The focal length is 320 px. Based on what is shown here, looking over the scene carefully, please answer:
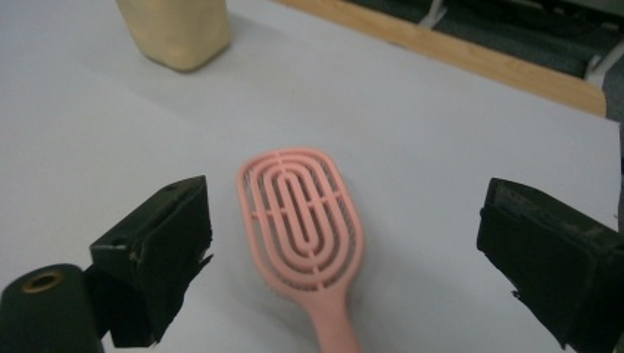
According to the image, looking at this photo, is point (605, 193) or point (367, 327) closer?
point (367, 327)

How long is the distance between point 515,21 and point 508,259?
201.7cm

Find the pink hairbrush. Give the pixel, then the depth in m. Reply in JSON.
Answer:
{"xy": [299, 221], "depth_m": 0.216}

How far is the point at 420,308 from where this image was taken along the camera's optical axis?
0.695 ft

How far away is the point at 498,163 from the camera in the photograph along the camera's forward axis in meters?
0.284

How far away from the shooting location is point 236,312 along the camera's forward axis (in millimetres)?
206

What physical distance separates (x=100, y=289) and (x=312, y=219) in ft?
0.530

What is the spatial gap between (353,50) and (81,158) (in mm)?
300

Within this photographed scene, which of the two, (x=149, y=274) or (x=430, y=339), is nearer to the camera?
(x=149, y=274)

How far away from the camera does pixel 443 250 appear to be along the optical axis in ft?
0.772

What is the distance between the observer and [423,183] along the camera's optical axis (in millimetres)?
270

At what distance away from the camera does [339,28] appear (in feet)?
1.332

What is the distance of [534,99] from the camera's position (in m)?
0.340

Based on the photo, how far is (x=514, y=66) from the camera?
406 millimetres

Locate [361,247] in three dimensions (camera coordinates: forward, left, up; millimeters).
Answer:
(201, -31, -45)

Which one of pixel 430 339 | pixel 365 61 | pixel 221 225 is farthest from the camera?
pixel 365 61

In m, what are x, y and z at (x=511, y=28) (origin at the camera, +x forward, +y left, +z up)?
(1.587, -0.999, 0.737)

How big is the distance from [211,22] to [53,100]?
171 mm
